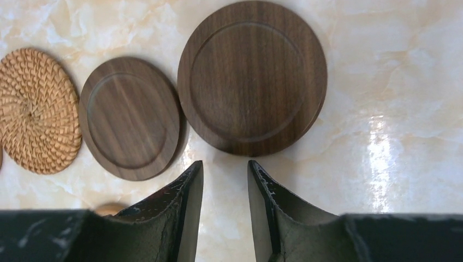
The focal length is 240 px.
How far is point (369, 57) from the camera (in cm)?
12.2
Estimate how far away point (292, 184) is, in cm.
14.5
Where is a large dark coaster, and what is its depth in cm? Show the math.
Location: (252, 76)
Edge pixels: (177, 78), (327, 78)
Apparent span = 327 - 177 = 150 px
Real span: about 9.0 cm
Distance = focal length * real span / apparent span = 240 * 9.0 / 150 = 14.4 cm
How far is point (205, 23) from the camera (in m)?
0.14
